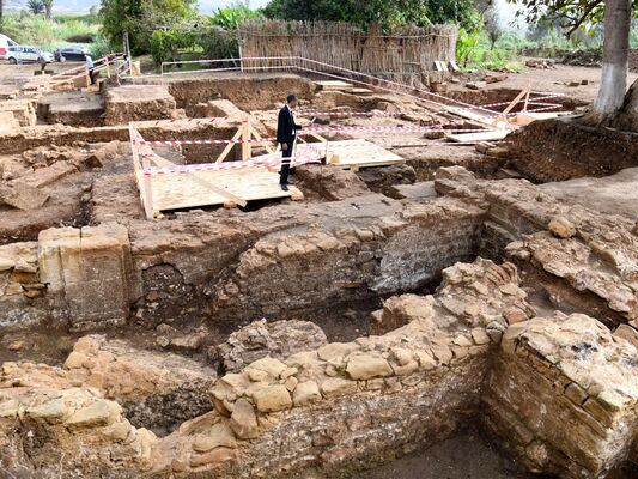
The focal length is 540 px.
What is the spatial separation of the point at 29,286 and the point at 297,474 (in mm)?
3304

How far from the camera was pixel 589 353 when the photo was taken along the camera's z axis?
12.8 feet

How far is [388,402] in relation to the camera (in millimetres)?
4154

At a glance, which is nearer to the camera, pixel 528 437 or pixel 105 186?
pixel 528 437

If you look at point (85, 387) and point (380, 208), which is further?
point (380, 208)

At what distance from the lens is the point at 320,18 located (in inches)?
762

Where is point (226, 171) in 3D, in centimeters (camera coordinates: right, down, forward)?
(-151, -111, 893)

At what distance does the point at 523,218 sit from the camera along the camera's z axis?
6593 mm

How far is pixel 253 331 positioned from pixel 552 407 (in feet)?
8.59

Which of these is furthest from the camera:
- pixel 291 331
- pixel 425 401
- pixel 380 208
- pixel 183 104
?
pixel 183 104

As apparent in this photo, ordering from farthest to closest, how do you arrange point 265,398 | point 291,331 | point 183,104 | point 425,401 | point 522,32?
point 522,32 > point 183,104 > point 291,331 > point 425,401 > point 265,398

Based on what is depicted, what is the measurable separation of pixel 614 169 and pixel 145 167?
325 inches

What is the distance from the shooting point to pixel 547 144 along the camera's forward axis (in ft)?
35.4

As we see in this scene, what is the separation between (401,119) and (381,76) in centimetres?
467

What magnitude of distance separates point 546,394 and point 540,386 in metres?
0.07

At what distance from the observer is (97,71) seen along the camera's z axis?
72.9 feet

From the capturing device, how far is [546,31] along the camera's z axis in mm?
54517

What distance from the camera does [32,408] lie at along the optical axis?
132 inches

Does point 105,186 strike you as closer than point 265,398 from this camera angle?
No

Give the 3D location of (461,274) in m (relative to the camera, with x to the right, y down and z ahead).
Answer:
(1.40, 0.35, 5.34)

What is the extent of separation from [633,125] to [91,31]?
5150cm

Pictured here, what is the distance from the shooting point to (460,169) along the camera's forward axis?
8399 millimetres

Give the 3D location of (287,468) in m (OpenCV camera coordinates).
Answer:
(-0.23, 1.70, 4.03)
